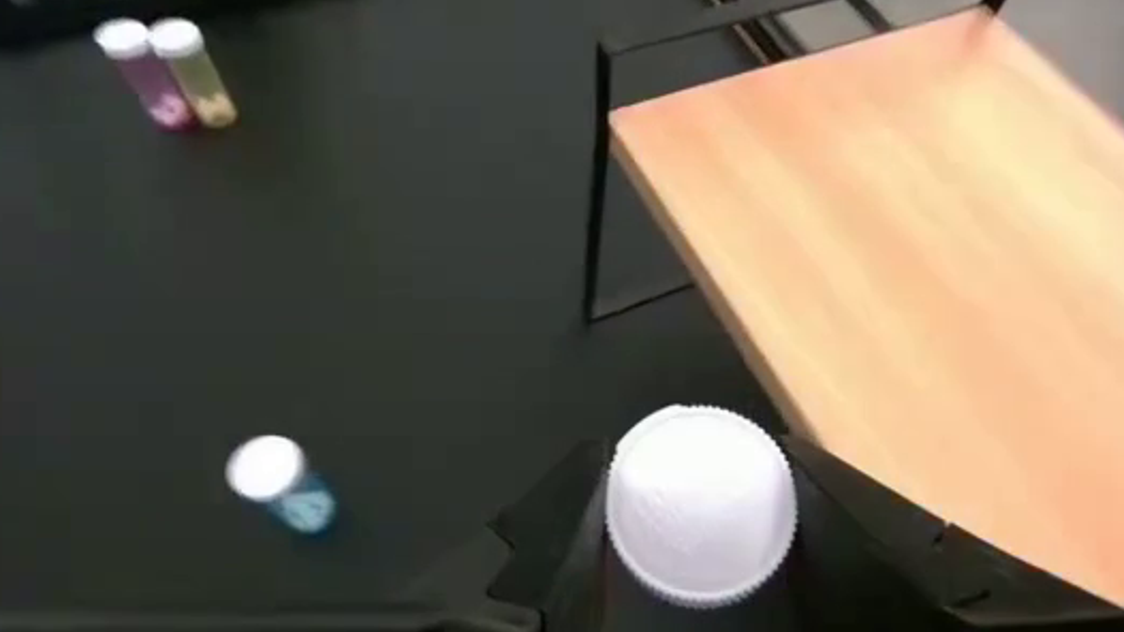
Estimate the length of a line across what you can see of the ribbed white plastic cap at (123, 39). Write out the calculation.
Actual span ≈ 3.1 cm
Endpoints: (95, 39), (148, 39)
Span in pixels = 148 - 95 = 53 px
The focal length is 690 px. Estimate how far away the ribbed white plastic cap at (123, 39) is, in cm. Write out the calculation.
Distance = focal length × actual span / span in pixels = 690 × 3.1 / 53 = 40.4 cm
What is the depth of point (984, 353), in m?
0.223
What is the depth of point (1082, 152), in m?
0.273
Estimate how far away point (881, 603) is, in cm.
6.8
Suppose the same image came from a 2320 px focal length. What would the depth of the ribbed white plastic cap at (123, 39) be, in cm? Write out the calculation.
Distance = focal length × actual span / span in pixels = 2320 × 3.1 / 53 = 135.7 cm
